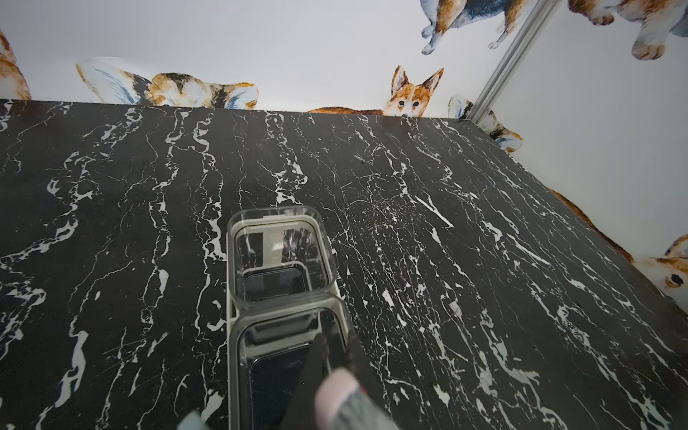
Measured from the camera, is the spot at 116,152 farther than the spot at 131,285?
Yep
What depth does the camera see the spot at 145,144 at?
Approximately 37.1 cm
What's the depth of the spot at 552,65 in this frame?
Approximately 57.1 cm
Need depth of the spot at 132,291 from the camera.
Approximately 24.2 cm
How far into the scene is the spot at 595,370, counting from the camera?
Approximately 29.7 cm
